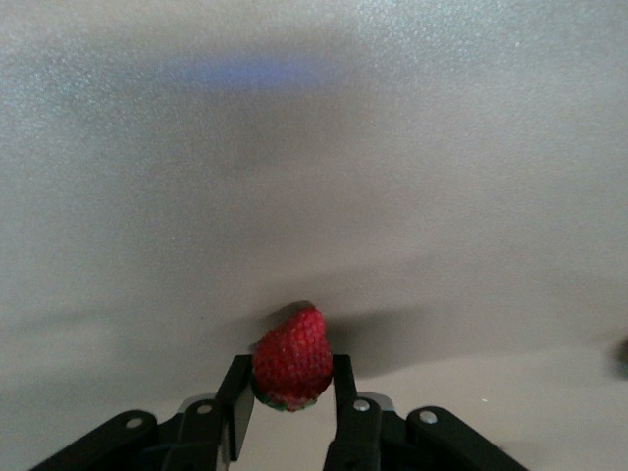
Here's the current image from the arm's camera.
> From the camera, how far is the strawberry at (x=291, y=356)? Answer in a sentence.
Along the camera's viewing axis, the strawberry at (x=291, y=356) is 5.4 inches out.
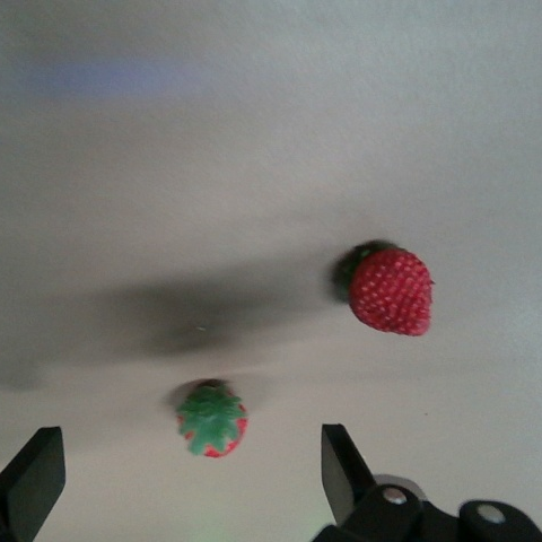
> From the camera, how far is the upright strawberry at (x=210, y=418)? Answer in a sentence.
Along the camera's viewing axis, the upright strawberry at (x=210, y=418) is 7.4 inches out.
